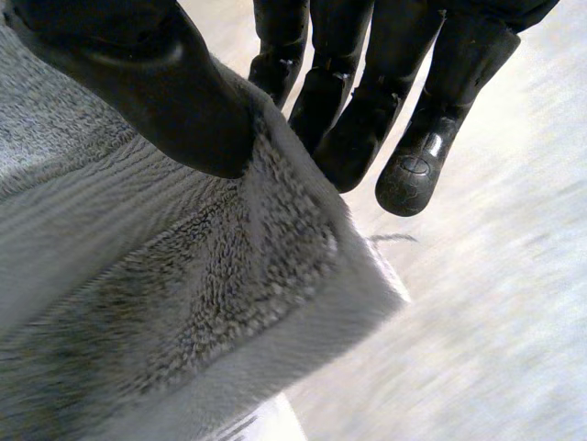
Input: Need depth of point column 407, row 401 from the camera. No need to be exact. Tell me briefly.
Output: The z-distance from the camera to point column 407, row 401 is 0.50 m.
